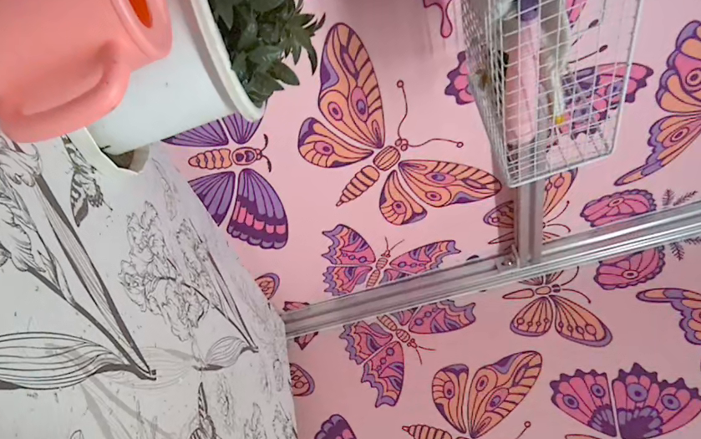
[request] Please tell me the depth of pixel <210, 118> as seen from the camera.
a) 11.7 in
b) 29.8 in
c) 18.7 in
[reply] c) 18.7 in
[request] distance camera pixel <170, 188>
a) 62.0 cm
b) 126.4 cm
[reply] a) 62.0 cm
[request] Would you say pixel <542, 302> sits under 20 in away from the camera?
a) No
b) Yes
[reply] a) No
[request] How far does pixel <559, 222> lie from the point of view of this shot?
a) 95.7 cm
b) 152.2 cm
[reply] a) 95.7 cm
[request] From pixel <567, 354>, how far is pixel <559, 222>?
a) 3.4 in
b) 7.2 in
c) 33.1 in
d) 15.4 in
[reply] b) 7.2 in
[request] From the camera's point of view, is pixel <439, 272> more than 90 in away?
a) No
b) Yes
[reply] a) No
